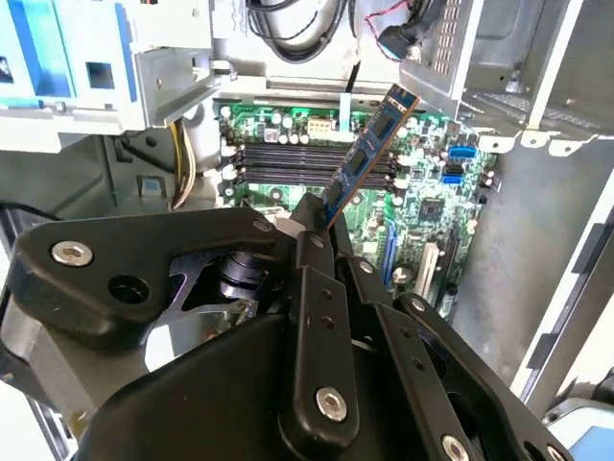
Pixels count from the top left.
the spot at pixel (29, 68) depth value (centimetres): 16.0
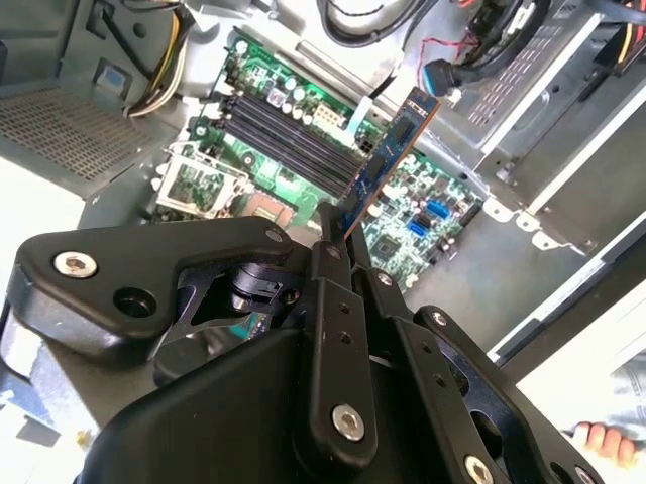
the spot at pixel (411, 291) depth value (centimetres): 39.2
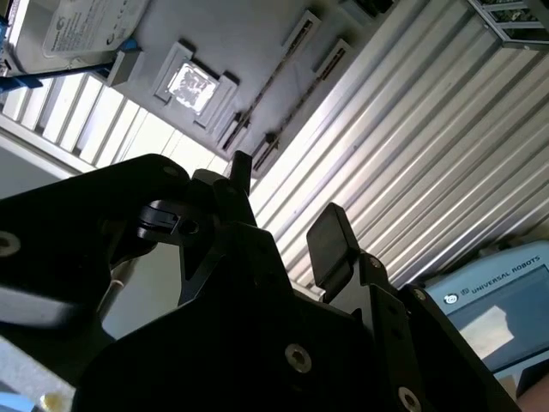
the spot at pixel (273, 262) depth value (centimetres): 8.4
